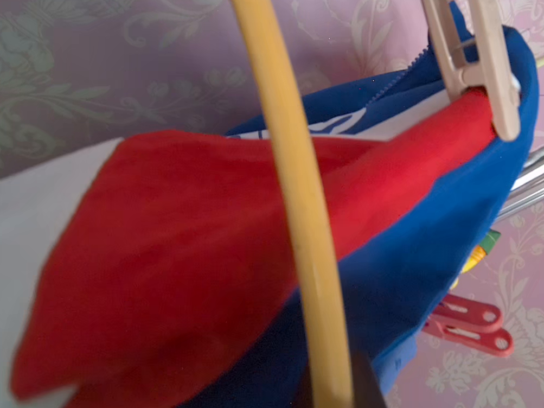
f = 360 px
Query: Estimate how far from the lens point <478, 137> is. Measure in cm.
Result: About 12.6 cm.
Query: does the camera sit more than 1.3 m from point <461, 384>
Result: no
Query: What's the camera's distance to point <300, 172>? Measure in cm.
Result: It's roughly 7.3 cm from the lens.
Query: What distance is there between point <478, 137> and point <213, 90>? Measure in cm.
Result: Looks like 33.4 cm.
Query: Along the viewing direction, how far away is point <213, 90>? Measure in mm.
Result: Its depth is about 414 mm.
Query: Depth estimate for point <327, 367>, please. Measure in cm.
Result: Around 7.4 cm.
